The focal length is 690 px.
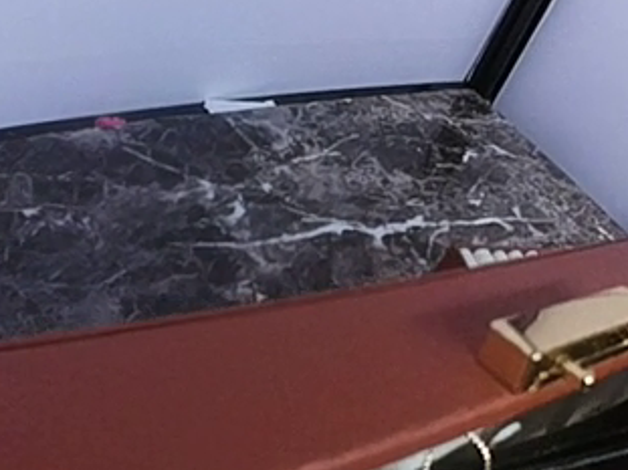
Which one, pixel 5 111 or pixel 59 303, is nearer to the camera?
pixel 59 303

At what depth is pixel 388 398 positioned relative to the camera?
0.077 metres

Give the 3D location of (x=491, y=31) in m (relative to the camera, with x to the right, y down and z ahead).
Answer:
(0.197, -0.226, 0.731)

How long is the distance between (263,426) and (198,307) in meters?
0.304

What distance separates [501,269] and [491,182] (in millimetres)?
485

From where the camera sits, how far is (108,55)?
457mm

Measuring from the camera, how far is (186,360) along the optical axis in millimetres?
76

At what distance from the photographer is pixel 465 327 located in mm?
92

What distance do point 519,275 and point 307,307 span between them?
1.52 inches

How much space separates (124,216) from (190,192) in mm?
53

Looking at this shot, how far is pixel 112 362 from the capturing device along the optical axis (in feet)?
0.237

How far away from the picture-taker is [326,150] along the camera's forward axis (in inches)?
20.58

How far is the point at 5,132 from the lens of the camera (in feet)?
1.361

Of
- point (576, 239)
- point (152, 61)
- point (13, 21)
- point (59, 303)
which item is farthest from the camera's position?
point (576, 239)

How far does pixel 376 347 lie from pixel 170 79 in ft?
1.508

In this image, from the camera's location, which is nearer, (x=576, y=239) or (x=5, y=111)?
(x=5, y=111)

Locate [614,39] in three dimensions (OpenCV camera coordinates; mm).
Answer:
(313, -203, 656)

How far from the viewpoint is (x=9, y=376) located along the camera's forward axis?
0.215 feet

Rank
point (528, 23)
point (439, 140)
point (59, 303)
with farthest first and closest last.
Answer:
point (528, 23)
point (439, 140)
point (59, 303)

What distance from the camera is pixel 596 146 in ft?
2.296

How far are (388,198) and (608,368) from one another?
423mm

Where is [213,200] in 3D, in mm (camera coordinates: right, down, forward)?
(-64, -22, 436)

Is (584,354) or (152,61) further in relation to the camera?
(152,61)
